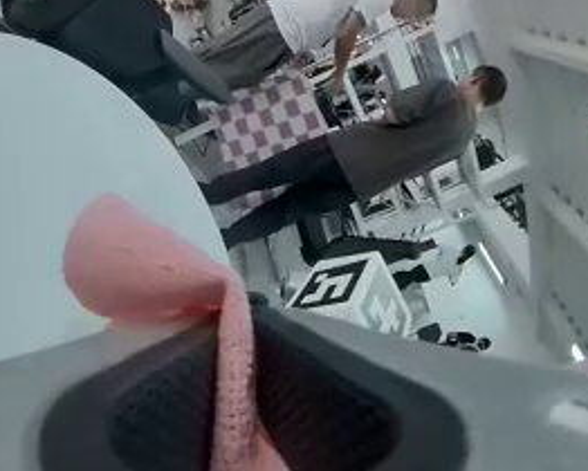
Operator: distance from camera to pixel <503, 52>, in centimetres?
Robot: 300.3 cm.
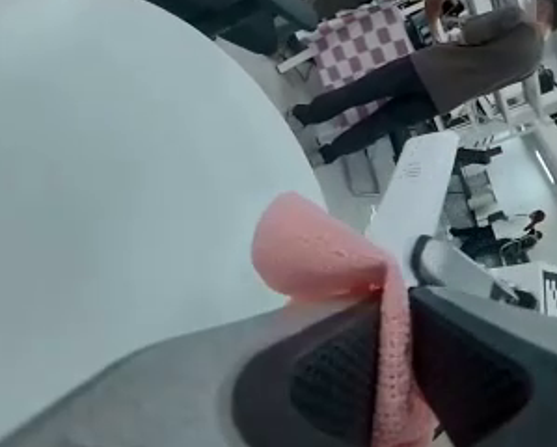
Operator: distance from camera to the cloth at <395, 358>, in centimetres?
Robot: 9.9 cm.
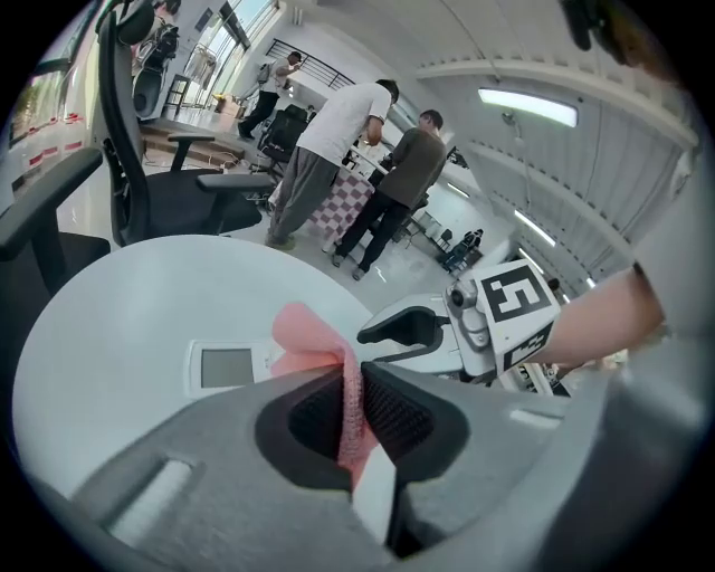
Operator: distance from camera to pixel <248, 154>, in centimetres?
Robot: 202.0 cm.
